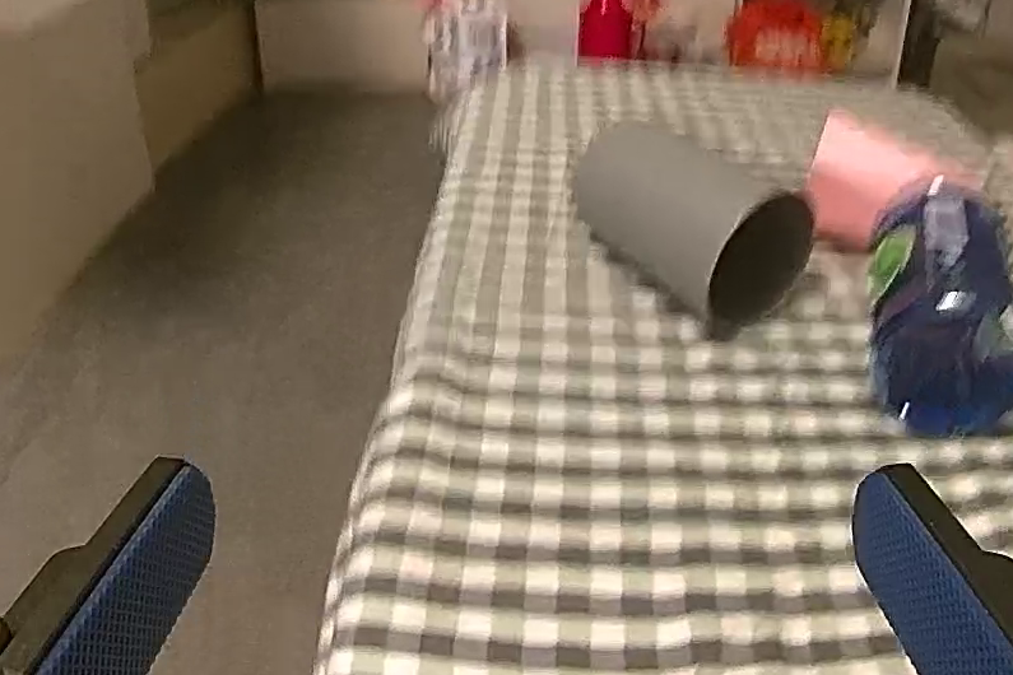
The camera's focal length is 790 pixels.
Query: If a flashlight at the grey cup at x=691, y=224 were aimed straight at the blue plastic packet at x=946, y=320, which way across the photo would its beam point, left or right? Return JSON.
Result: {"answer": "right"}
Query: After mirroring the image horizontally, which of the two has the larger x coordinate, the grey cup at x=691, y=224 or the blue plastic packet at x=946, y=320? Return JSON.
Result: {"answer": "the grey cup"}
